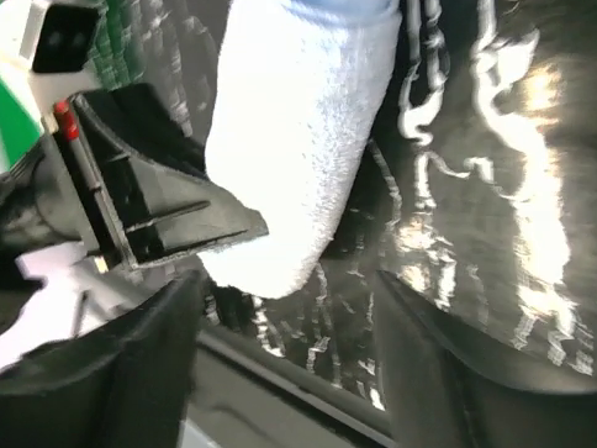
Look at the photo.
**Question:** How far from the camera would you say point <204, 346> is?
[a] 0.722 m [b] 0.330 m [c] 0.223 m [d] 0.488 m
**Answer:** [d]

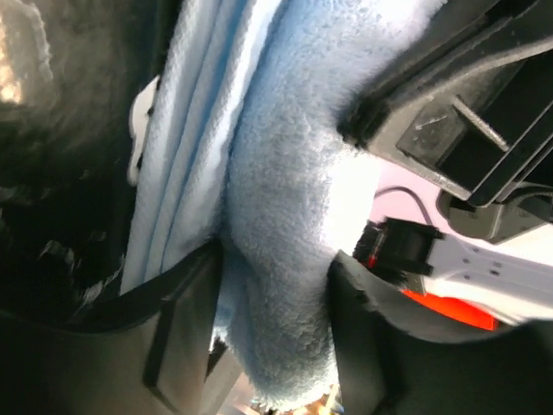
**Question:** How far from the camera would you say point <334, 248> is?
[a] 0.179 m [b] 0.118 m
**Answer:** [b]

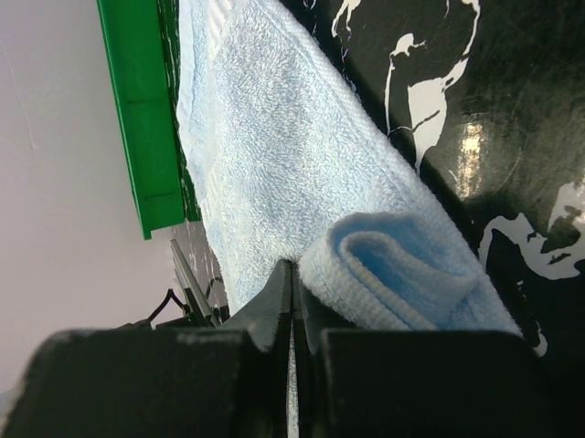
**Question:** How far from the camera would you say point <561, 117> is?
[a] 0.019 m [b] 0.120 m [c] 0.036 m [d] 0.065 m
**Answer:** [d]

